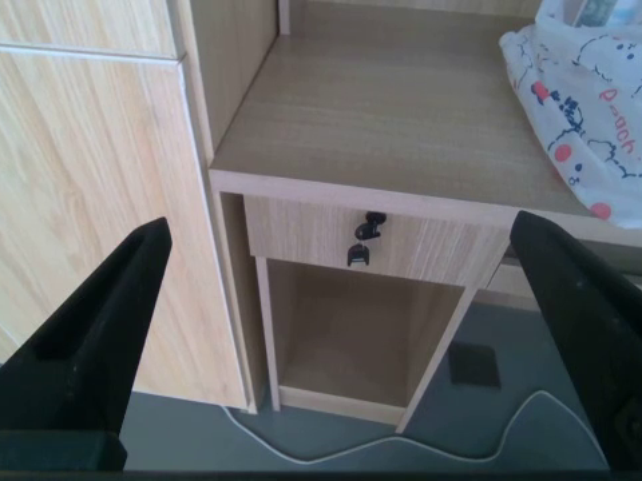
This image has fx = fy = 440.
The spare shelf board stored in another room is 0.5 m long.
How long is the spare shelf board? 0.5 m
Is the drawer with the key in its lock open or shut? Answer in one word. Shut
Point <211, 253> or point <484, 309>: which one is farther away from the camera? The farther one is point <484, 309>.
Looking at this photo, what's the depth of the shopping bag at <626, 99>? Somewhere near 15.1 inches.
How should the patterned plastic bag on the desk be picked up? Gently, gripping the gathered top
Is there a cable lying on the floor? Yes, a pale cable runs across the floor.
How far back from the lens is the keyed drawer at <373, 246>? The keyed drawer at <373, 246> sits about 20.1 inches away.
